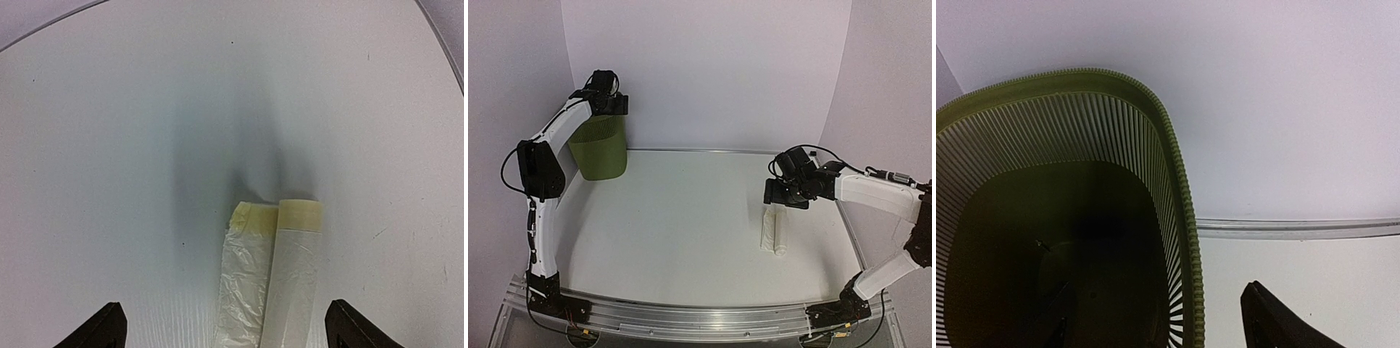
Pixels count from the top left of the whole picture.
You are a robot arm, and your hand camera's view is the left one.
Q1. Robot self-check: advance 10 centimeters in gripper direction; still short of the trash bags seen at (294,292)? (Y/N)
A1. N.

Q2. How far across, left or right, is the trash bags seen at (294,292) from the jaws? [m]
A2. Should be 0.054 meters to the right.

